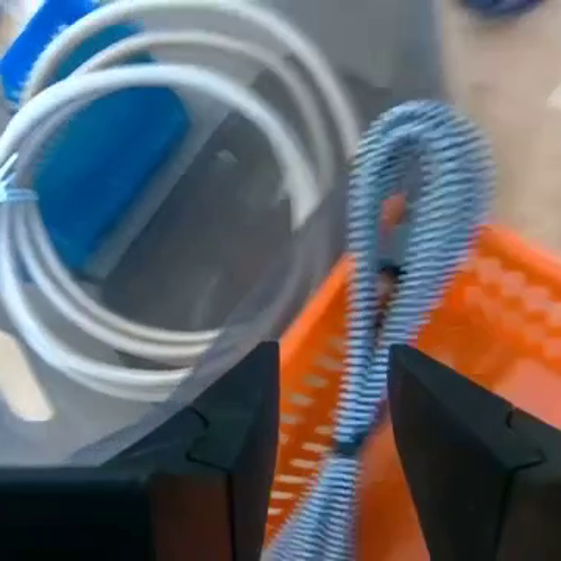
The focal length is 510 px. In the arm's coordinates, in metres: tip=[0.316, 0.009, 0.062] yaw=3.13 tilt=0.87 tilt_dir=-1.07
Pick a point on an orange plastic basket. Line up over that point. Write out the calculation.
Orange plastic basket: at (543, 351)
Where the gripper would land: (374, 378)
Error right in the picture ~ 0.035 m
Error up in the picture ~ 0.012 m
Picture right, in the arm's axes = (cos(yaw), sin(yaw)) = (cos(3.13), sin(3.13)) = (-1.000, 0.012)
Picture up, in the arm's axes = (-sin(yaw), cos(yaw)) = (-0.012, -1.000)
Move = error right * picture right + error up * picture up = 0.035 * (-1.000, 0.012) + 0.012 * (-0.012, -1.000) = (-0.035, -0.012) m
New position = tip + move = (0.316, 0.009) + (-0.035, -0.012) = (0.281, -0.003) m
Length of the move = sqrt((-0.035)**2 + (-0.012)**2) = 0.037 m
Lined up to begin with (within 0.02 m)? 0.037 >= 0.02, so no
